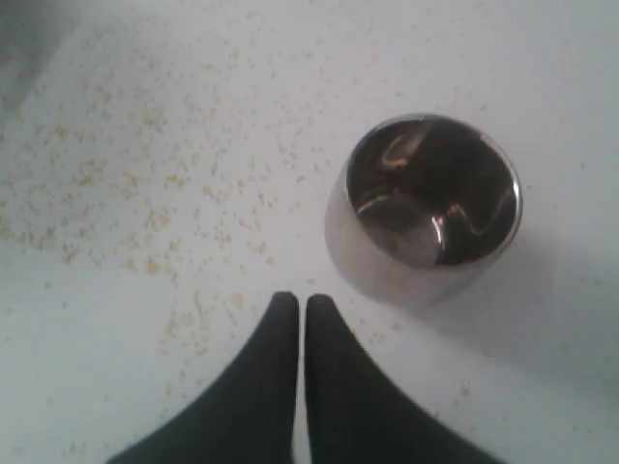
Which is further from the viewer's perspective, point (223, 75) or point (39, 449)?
point (223, 75)

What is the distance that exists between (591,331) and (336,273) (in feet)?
0.419

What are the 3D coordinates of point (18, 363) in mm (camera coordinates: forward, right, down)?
(222, -134, 70)

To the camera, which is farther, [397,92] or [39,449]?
[397,92]

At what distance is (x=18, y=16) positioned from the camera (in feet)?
1.005

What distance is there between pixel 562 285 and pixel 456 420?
0.088m

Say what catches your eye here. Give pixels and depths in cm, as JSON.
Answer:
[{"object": "steel cup", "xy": [423, 207], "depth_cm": 24.6}]

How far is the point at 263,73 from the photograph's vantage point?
0.294 m

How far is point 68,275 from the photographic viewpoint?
23.9 centimetres

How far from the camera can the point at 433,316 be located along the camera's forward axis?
23.7cm

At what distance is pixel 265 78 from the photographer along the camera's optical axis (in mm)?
293

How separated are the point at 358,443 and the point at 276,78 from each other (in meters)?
0.257

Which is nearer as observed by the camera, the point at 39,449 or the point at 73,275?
the point at 39,449

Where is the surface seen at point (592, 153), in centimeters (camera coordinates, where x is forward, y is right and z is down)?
(27.7, 16.4, -3.4)

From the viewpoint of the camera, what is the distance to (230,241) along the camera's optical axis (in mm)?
249

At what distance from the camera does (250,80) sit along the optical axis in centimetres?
29.1

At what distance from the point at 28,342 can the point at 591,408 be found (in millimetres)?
264

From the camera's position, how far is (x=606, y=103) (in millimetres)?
292
